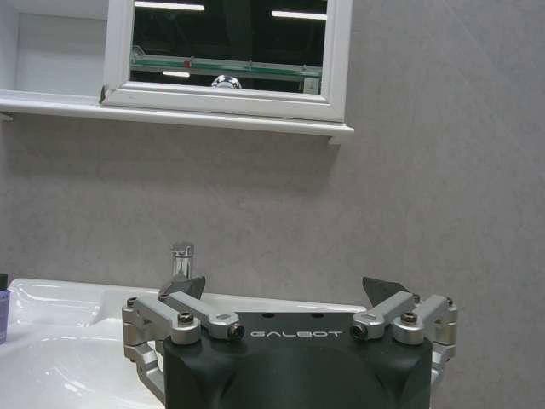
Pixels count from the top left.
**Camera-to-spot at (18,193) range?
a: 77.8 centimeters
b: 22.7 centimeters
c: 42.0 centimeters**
a

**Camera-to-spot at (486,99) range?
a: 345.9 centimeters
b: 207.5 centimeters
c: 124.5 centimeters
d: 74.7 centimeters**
d

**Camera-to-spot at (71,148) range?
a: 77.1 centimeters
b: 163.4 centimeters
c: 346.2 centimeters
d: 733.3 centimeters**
a

